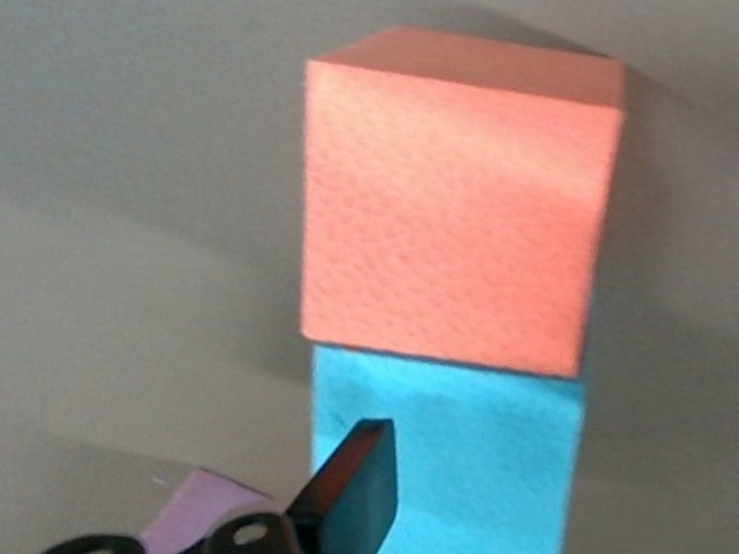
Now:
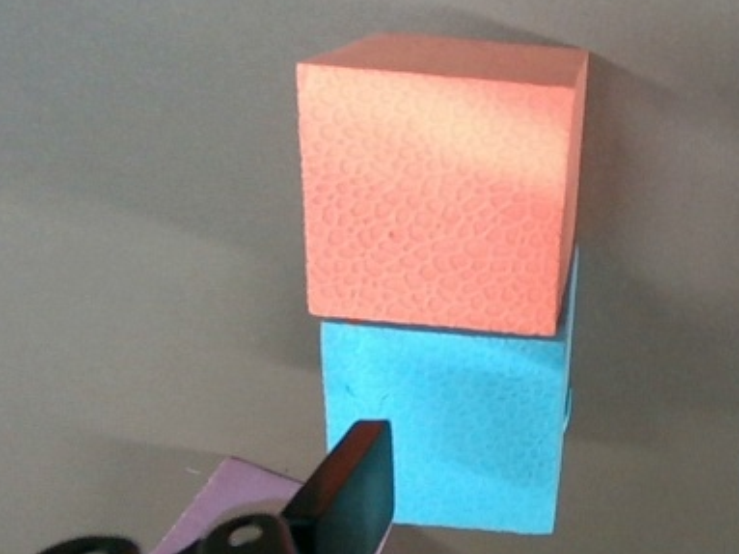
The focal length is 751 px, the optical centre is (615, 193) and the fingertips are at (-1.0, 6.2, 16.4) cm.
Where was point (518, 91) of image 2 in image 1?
[551, 107]
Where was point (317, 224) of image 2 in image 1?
[319, 240]
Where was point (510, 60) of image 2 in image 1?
[541, 69]
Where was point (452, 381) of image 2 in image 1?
[456, 418]
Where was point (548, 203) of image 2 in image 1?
[578, 233]
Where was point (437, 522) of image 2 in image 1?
out of view
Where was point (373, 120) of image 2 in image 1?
[390, 129]
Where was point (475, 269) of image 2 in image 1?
[493, 299]
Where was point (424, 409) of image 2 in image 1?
[423, 445]
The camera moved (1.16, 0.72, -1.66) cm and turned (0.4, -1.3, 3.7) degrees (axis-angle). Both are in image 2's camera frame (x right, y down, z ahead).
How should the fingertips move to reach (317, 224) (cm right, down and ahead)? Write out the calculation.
In image 1: (319, 240)
Lens distortion: small
Without the rotation = (319, 240) rotated by (-0.4, 1.3, -3.7) degrees = (342, 263)
Parallax in y = 263 - 224 = 39 px
Pixels from centre = 263 - 193 = 70 px
Depth = (focal length * move down - pixels from centre * move ahead) / parallax = (751 * 0.72 - 70 * (-1.66)) / 39 = (540.72 - (-116.2)) / 39 = 656.92 / 39 = 16.8 cm
Right of the camera = (x - centre x) * depth / focal length = (317 - 615) * 16.8 / 751 = -6.7 cm
Down from the camera = (y - centre y) * depth / focal length = (224 - 193) * 16.8 / 751 = 0.7 cm
From the fingertips = (right, down, depth) - fingertips = (-6.7, 0.7, 16.8) - (-1.0, 6.2, 16.4) = (-5.7, -5.5, 0.4) cm
Would the fingertips close on that exact spot? no
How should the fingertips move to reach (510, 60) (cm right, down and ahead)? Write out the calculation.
In image 1: (541, 69)
Lens distortion: small
Without the rotation = (541, 69) rotated by (-0.4, 1.3, -3.7) degrees = (551, 79)
Parallax in x = 551 - 510 = 41 px
Pixels from centre = 551 - 615 = -64 px
Depth = (focal length * move right - pixels from centre * move ahead) / parallax = (751 * 1.16 - (-64) * (-1.66)) / 41 = (871.16 - 106.24) / 41 = 764.92 / 41 = 18.7 cm
Right of the camera = (x - centre x) * depth / focal length = (510 - 615) * 18.7 / 751 = -2.6 cm
Down from the camera = (y - centre y) * depth / focal length = (60 - 193) * 18.7 / 751 = -3.3 cm
From the fingertips = (right, down, depth) - fingertips = (-2.6, -3.3, 18.7) - (-1.0, 6.2, 16.4) = (-1.6, -9.5, 2.3) cm
Would the fingertips close on that exact spot? no
